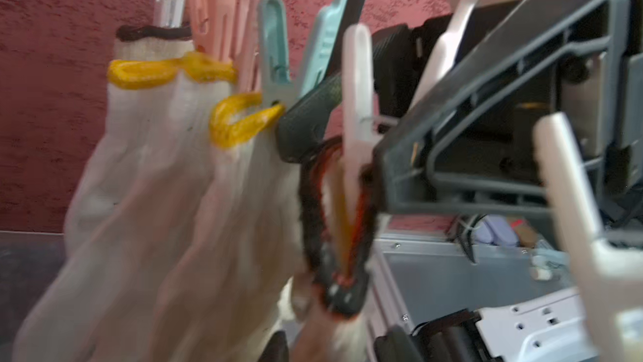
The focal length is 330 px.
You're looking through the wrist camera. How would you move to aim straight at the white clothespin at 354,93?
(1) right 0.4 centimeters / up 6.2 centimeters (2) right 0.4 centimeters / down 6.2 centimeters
1
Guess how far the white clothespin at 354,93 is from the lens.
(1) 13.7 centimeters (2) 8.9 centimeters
2
